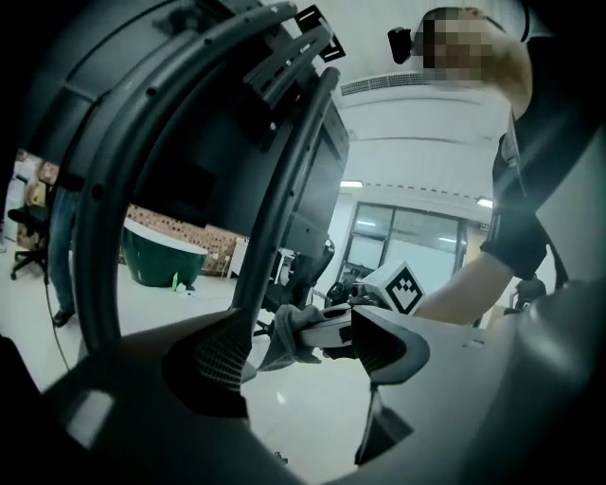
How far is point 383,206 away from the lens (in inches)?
133.26

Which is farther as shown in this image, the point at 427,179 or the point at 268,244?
the point at 427,179

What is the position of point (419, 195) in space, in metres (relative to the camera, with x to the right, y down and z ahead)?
(2.636, -0.999, 2.593)

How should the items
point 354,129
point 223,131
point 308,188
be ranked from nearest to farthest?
1. point 223,131
2. point 308,188
3. point 354,129

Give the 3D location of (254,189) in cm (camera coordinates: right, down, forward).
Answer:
(-10.2, -10.8, 29.0)

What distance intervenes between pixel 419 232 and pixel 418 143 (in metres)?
2.23

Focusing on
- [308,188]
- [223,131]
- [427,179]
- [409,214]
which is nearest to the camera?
[223,131]

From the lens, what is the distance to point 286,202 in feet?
0.76

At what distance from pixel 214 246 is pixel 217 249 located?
79 millimetres

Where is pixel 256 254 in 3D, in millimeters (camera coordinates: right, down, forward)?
(-73, 23, 222)

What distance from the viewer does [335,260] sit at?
143.14 inches

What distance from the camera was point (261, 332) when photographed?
1252 millimetres

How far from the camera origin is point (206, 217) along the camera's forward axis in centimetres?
22.5

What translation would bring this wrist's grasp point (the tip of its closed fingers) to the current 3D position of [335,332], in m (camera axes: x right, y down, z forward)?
(0.031, 0.053, 0.037)

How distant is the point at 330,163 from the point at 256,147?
1.307ft

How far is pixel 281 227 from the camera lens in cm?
23.8

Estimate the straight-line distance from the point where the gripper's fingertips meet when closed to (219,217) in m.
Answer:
0.23

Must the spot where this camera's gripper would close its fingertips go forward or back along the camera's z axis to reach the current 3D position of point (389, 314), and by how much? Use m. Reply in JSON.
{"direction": "back", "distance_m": 0.047}

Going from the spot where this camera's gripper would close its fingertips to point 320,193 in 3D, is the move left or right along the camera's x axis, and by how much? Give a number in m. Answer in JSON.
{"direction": "right", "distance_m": 0.067}

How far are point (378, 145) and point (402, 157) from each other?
20.69 inches

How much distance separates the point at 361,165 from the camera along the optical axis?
2637mm

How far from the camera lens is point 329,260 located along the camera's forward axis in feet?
4.44

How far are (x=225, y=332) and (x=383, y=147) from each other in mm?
2815

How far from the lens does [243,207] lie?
280mm

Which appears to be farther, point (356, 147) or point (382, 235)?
point (382, 235)

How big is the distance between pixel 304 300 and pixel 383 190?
3.25 m

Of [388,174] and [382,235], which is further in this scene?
[382,235]
